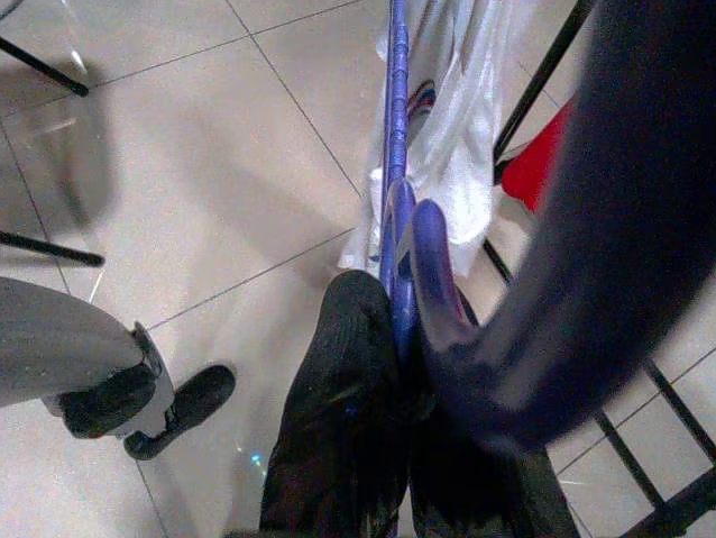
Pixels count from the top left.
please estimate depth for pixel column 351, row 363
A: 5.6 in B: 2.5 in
B
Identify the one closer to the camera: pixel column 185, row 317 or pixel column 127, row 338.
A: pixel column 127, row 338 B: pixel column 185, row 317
A
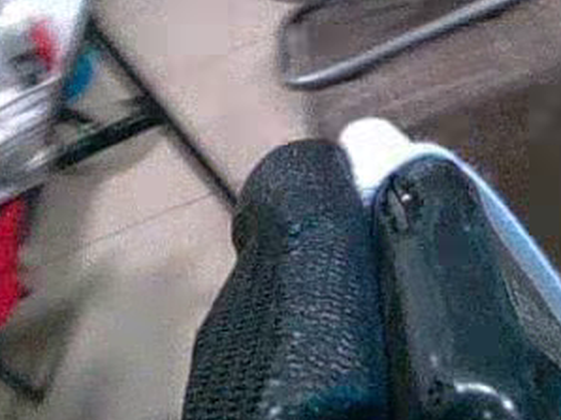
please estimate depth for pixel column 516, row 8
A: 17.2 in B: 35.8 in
B
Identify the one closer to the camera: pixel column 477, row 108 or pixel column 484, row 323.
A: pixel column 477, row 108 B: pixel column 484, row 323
B
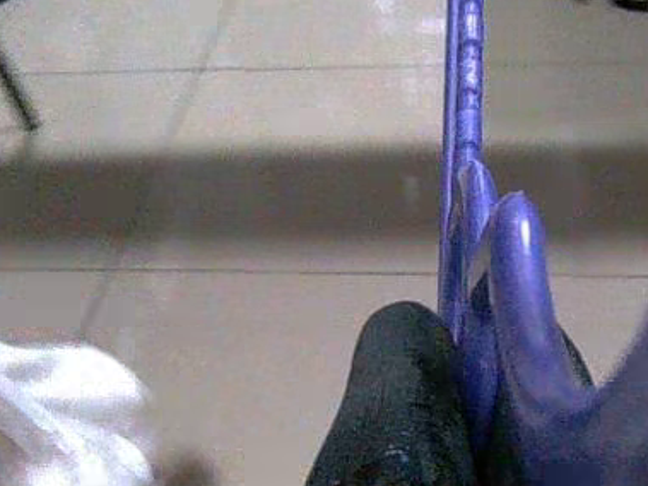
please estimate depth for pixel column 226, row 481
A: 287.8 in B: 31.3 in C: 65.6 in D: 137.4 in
B
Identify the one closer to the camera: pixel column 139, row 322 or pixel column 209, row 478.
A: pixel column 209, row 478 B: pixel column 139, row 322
A
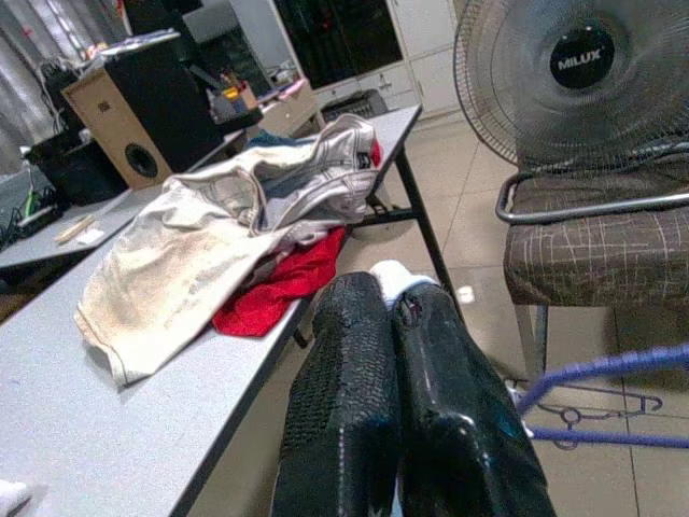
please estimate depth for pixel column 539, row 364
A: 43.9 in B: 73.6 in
A
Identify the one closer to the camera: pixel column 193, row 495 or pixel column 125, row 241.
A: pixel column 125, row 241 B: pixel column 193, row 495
B
